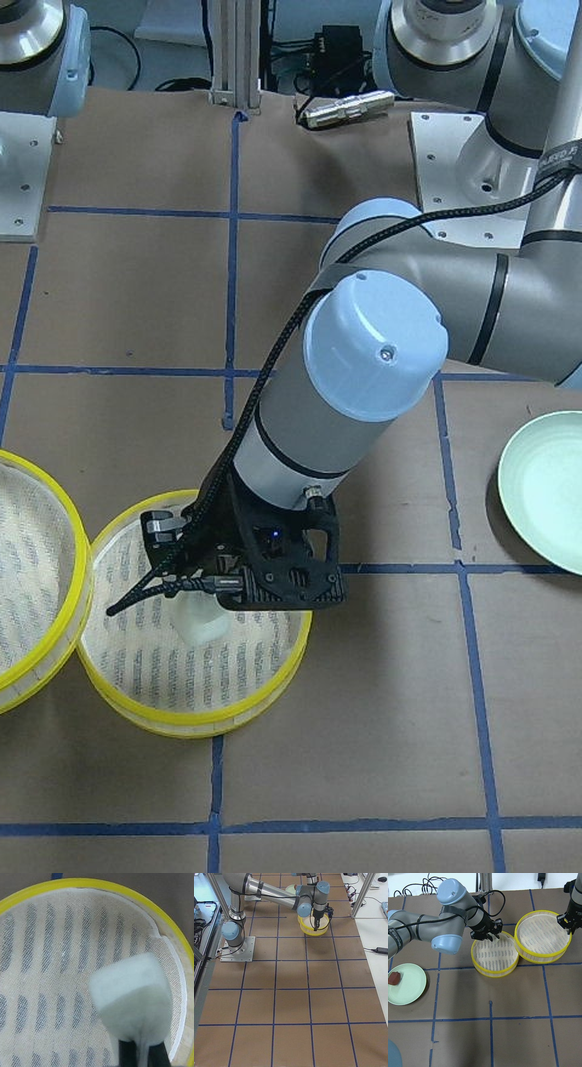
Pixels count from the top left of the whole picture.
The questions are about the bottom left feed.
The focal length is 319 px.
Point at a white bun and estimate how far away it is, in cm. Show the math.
Pixel: (131, 989)
Opposite edges: (109, 1033), (173, 1001)
Apparent span = sqrt((173 - 109)^2 + (1033 - 1001)^2) = 72 px
True span ≈ 3.6 cm
Depth = focal length * true span / apparent span = 319 * 3.6 / 72 = 16.0 cm
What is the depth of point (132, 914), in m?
0.291
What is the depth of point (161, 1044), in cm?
14.8
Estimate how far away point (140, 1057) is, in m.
0.148
